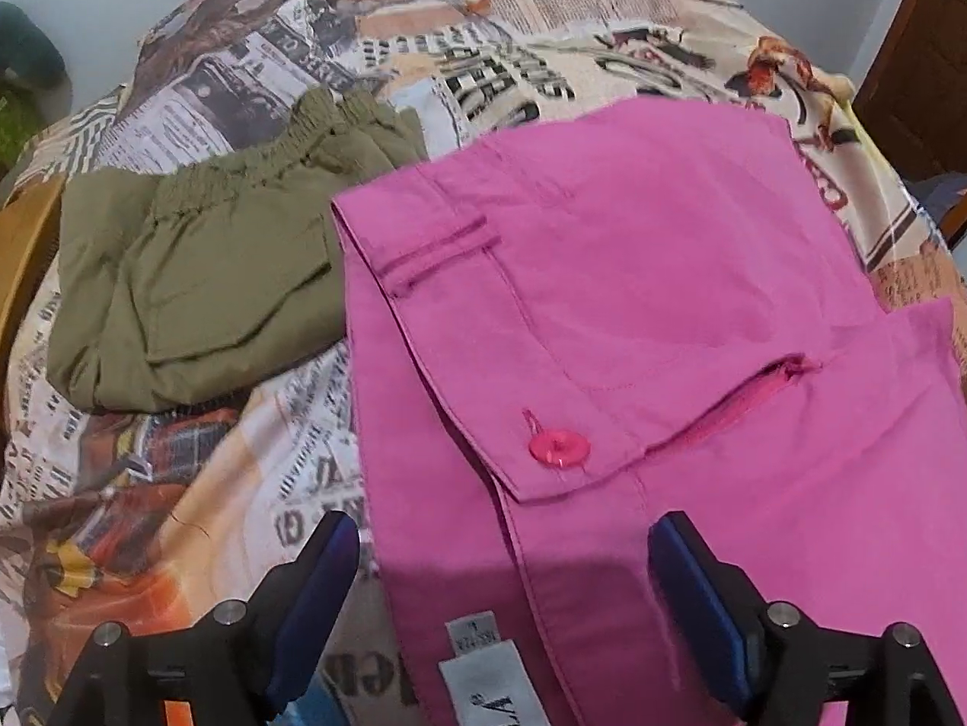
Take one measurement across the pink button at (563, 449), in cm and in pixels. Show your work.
Actual size ≈ 1.8 cm
Opposite edges: (528, 449), (590, 449)
Size in pixels = 590 − 528 = 62 px
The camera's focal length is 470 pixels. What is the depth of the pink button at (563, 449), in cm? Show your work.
Distance from the camera = focal length × actual size ÷ size in pixels = 470 × 1.8 ÷ 62 = 13.6 cm
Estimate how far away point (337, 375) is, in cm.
19.3
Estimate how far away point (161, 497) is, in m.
0.181
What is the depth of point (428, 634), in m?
0.104
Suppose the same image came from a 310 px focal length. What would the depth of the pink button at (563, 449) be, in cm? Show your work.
Distance from the camera = focal length × actual size ÷ size in pixels = 310 × 1.8 ÷ 62 = 9.0 cm
